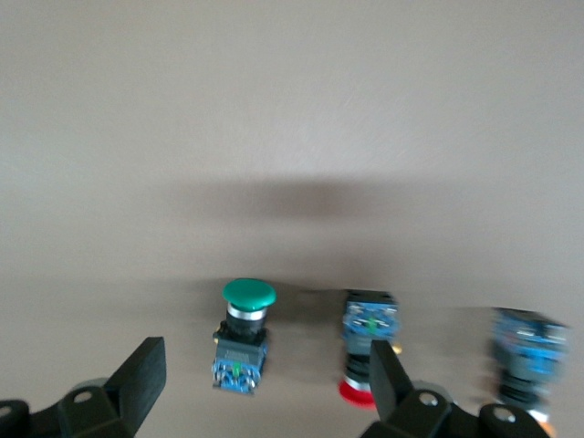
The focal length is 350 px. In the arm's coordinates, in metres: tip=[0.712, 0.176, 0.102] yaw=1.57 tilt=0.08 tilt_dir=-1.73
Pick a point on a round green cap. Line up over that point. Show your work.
Round green cap: pixel (248, 294)
Going straight down, the gripper lands at: (290, 283)
Gap right in the picture ≈ -0.029 m
Gap up in the picture ≈ -0.002 m
Picture right, in the arm's axes = (cos(yaw), sin(yaw)) = (cos(1.57), sin(1.57)) = (0.001, 1.000)
Picture up, in the arm's axes = (-sin(yaw), cos(yaw)) = (-1.000, 0.001)
Move = gap right × picture right + gap up × picture up = -0.029 × (0.001, 1.000) + (-0.002) × (-1.000, 0.001) = (0.002, -0.029) m
Target = tip + move = (0.712, 0.176) + (0.002, -0.029) = (0.714, 0.147) m
Distance to move = √(0.002² + (-0.029)²) = 0.029 m
Lined up to begin with (within 0.02 m)? 0.029 ≥ 0.02, so no
